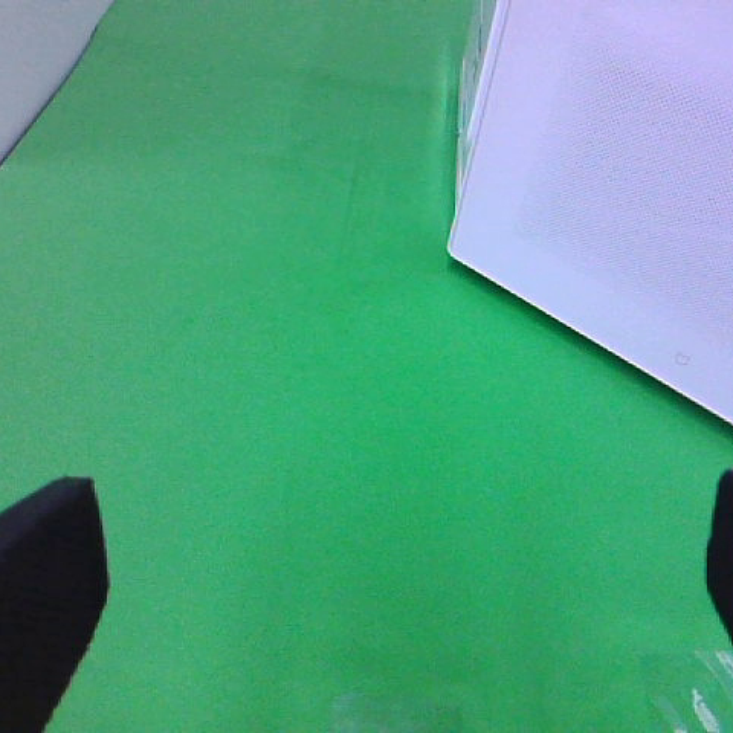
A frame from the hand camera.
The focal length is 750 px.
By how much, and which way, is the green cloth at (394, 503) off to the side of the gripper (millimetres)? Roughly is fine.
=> left: 5 mm
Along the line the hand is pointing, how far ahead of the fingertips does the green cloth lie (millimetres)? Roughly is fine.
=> 249 mm
